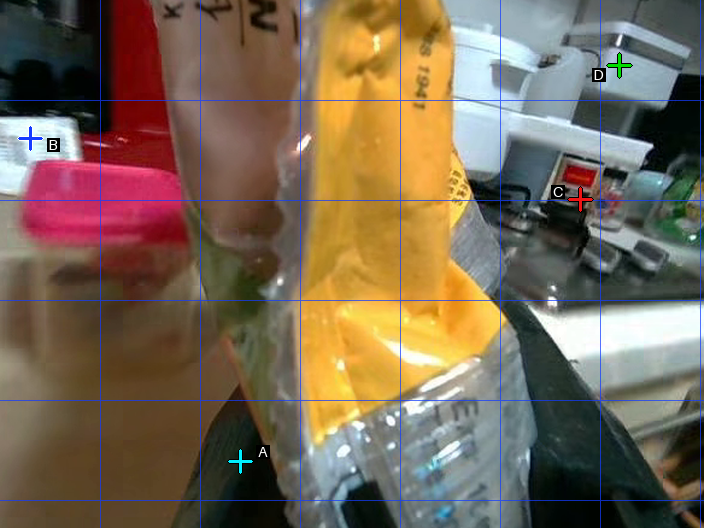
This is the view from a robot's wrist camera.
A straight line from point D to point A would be 96.7 centimeters long.
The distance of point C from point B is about 72.7 centimeters.
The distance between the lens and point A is 6.3 centimeters.
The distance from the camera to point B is 35.8 centimeters.
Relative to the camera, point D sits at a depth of 82.7 centimeters.
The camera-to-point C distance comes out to 77.4 centimeters.
